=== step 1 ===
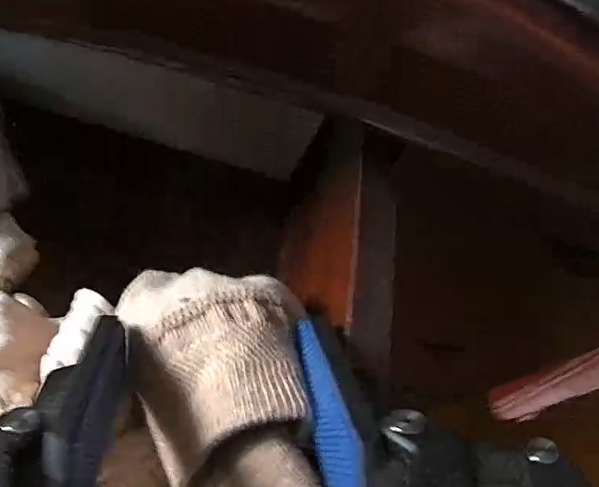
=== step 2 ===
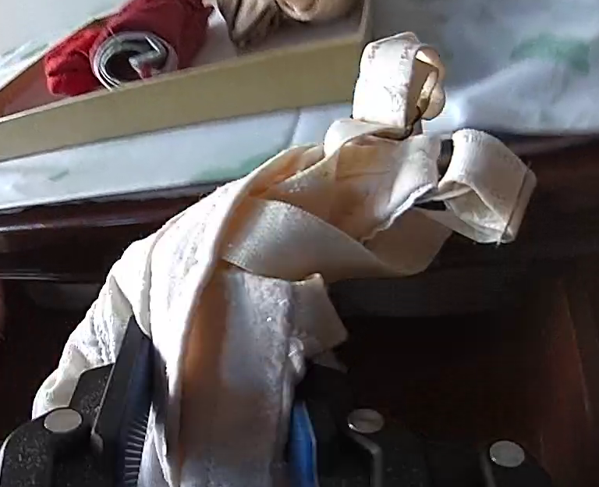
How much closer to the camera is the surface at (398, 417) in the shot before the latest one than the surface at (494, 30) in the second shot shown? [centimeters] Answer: 17.1 cm.
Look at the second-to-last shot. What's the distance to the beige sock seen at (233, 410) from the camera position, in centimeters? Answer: 9.1 cm.
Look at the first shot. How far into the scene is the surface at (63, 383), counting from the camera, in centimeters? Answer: 8.3 cm.
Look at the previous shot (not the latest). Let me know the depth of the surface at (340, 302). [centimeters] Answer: 13.9 cm.
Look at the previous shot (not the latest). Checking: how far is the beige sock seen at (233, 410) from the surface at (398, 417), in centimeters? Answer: 3.2 cm.
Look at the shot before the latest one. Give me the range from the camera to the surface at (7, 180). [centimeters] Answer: 16.5 cm.
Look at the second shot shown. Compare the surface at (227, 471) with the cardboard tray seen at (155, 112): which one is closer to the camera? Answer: The surface at (227, 471).
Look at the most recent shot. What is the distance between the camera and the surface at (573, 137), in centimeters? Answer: 15.7 cm.
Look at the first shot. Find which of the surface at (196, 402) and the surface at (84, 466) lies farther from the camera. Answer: The surface at (196, 402).
